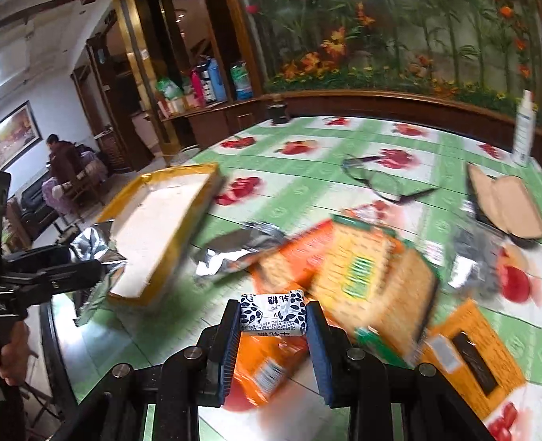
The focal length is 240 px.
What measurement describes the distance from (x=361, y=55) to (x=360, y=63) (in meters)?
0.052

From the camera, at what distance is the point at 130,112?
3.262m

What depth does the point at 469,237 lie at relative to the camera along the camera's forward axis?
0.545 ft

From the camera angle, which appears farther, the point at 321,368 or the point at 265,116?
the point at 265,116

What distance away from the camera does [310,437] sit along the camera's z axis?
11.1cm

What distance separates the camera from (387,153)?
0.410 meters

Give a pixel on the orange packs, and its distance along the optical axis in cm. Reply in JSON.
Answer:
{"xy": [271, 362], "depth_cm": 14.9}

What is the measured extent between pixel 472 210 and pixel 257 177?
341mm

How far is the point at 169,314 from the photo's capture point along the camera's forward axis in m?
0.221

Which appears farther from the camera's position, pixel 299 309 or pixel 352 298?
pixel 352 298

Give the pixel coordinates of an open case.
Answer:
[508, 203]

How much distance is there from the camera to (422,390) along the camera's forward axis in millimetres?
50

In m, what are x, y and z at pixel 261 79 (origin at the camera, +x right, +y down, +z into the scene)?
(-0.065, -0.942, 1.427)

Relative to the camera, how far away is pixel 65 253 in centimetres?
16.9

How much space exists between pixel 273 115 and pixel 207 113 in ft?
3.676

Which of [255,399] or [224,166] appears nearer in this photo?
[255,399]

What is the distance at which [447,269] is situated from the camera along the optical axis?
0.617ft

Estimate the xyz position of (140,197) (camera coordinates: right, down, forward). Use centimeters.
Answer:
(-26.7, -5.2, 44.9)

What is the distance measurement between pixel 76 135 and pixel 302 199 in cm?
531.1
